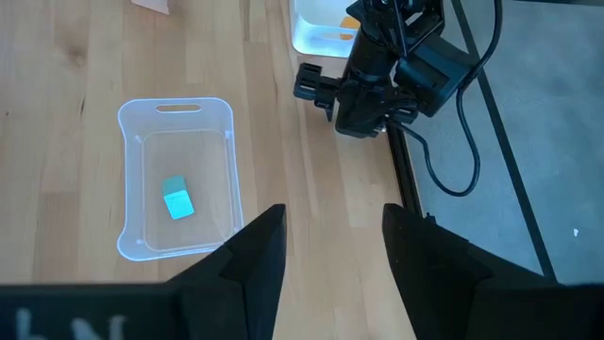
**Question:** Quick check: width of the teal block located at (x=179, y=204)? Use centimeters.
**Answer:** Maybe 3.0 cm.

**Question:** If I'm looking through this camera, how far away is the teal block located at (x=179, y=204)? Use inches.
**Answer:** 16.3 in or so.

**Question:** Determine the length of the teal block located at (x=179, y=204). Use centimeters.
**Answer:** Best guess, 5.7 cm.

